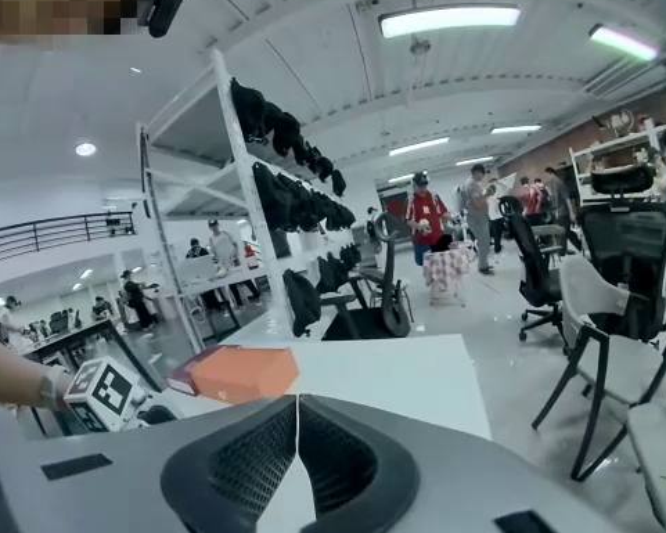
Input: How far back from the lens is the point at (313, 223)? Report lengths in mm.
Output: About 1095 mm from the camera.
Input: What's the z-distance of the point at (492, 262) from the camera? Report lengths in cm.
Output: 363.8 cm.
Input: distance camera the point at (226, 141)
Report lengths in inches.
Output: It's about 44.0 in away.
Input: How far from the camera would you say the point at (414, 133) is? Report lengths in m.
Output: Roughly 3.973 m.
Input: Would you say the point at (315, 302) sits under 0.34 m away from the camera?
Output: no
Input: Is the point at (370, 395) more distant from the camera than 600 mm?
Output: no
